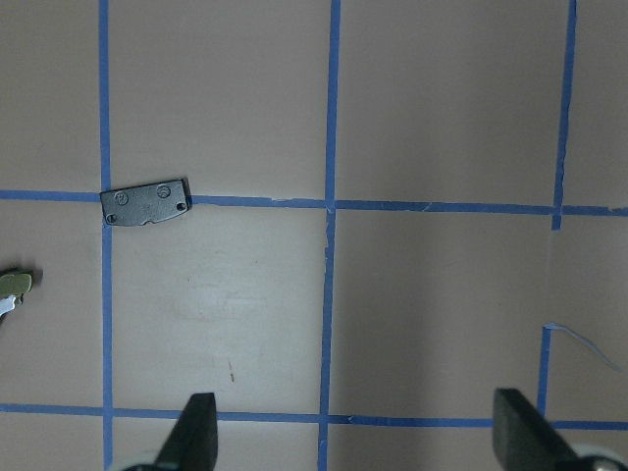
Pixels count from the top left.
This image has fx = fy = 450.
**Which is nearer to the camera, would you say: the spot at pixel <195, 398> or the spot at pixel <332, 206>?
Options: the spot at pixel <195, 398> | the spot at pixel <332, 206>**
the spot at pixel <195, 398>

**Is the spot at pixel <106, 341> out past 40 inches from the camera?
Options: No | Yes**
No

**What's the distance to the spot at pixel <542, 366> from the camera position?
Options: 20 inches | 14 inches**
20 inches

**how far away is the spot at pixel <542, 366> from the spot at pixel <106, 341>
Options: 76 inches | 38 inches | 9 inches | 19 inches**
19 inches

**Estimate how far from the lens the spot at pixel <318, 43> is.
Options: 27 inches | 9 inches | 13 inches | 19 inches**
19 inches

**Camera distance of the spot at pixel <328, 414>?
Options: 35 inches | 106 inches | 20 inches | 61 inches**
20 inches

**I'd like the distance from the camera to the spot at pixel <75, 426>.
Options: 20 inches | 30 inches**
20 inches

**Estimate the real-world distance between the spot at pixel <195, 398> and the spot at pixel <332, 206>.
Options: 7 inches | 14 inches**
14 inches

